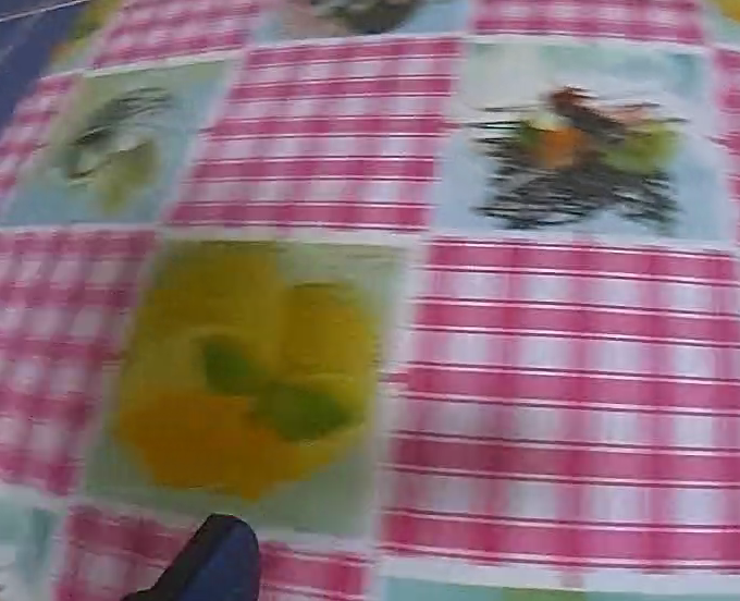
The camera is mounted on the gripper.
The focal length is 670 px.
Q1. From the viewpoint of this shot, is the pink checked tablecloth @ (574,342) under 11cm away? Yes or no?
A1. No

Q2. As seen in the photo, which lies farther from the camera: the point at (378,44) or the point at (181,411)? Tell me briefly.
A2. Farther: the point at (378,44)

Q3. Please estimate how far the point at (378,44) lies from the pink checked tablecloth @ (574,342). A rough figure will do. Answer in a sentence.
A3. I get 19cm.

Q4. Out of the point at (75,217) and the point at (631,283), which one is the farther away? Answer in a sentence.
A4. The point at (75,217) sits farther back.

